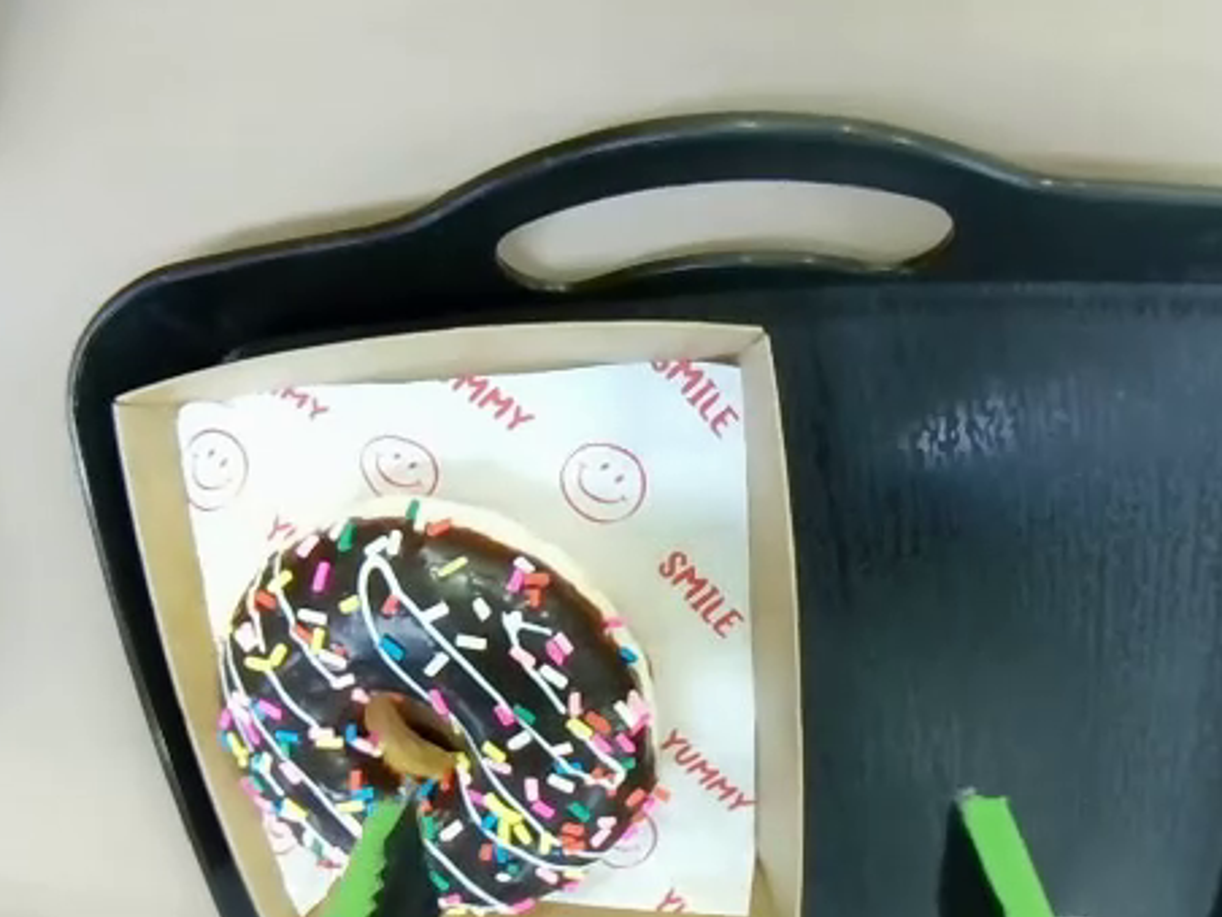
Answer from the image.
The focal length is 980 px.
From this vantage point, how far off is the sprinkled donut? In cm, please. Digits only.
17.6

Grasp planning: width of the sprinkled donut? In cm, please. Digits only.
8.7

I want to know how far the black tray is from the camera. In cm, please. Digits only.
18.7

